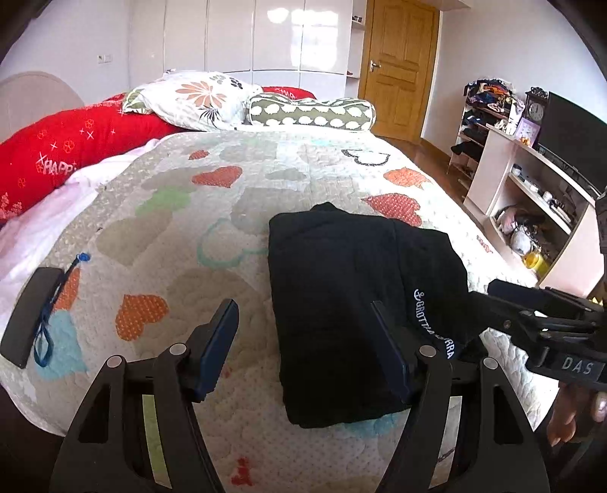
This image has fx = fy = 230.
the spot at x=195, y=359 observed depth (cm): 6.9
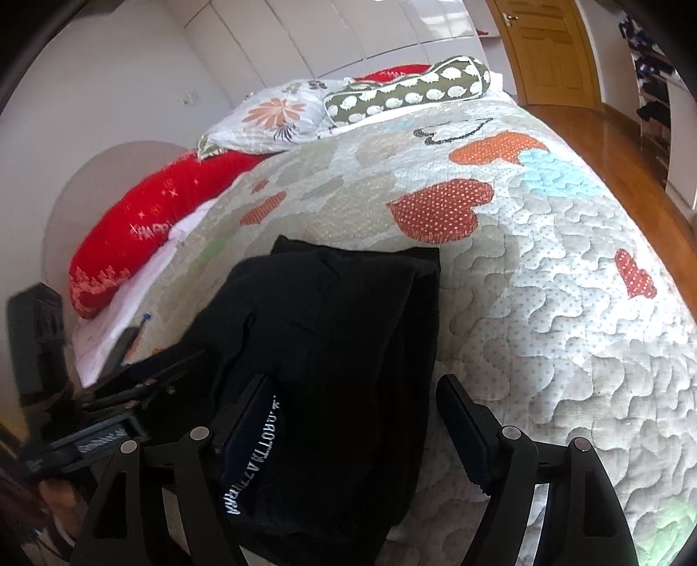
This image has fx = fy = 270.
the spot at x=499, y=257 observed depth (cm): 15.3
